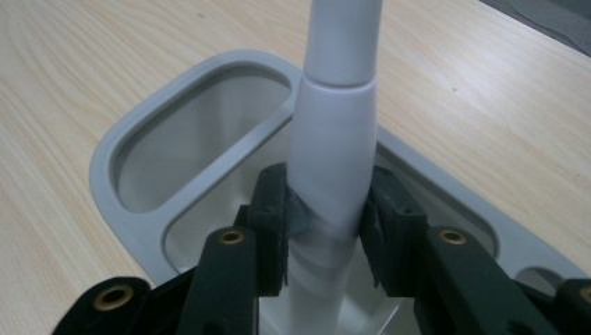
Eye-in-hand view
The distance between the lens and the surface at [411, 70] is 9.8 inches.
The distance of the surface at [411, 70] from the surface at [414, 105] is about 1.4 inches.
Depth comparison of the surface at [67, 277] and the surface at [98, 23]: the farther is the surface at [98, 23].
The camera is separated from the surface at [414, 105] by 9.3 inches.
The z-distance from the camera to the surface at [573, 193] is 8.0 inches.
